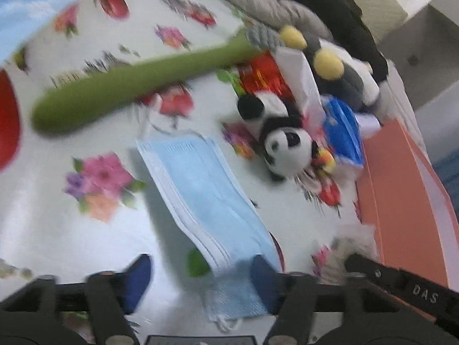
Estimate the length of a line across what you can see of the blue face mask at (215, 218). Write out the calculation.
True size ≈ 16.7 cm
Endpoints: (181, 137), (256, 315)
Size in pixels = √((256 − 181)² + (315 − 137)²) = 193 px
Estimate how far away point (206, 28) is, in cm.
40.5
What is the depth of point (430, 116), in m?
1.536
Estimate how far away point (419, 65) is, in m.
1.569
